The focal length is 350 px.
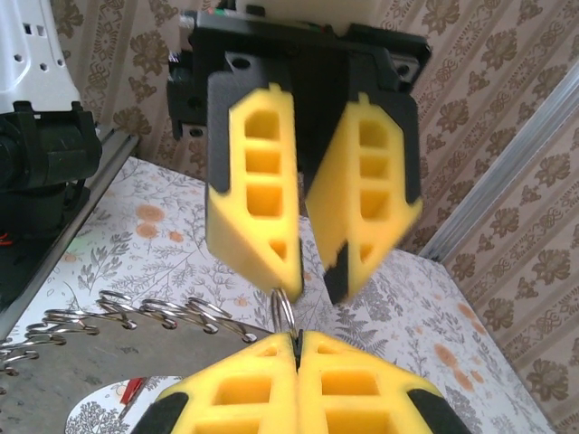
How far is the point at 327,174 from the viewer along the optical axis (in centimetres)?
13.2

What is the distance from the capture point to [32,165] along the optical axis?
301 millimetres

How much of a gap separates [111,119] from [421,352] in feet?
2.164

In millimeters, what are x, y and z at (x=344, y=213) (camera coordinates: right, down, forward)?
(16, -1, 111)

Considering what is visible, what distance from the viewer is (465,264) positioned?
2.677ft

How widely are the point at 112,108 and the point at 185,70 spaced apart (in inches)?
23.19

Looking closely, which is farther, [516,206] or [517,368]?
[516,206]

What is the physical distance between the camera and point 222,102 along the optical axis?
10.6cm

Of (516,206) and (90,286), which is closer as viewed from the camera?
(90,286)

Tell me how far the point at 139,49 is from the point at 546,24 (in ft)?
2.356

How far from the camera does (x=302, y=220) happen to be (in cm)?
67.9

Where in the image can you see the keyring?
[118, 357]

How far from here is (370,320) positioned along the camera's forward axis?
0.535 m

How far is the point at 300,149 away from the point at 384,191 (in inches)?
2.36

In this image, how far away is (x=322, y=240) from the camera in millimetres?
130

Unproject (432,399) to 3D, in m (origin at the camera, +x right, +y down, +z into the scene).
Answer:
(0.024, 0.031, 0.060)

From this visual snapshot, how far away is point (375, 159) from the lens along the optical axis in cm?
11.6

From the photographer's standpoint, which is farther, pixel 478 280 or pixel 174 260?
pixel 478 280
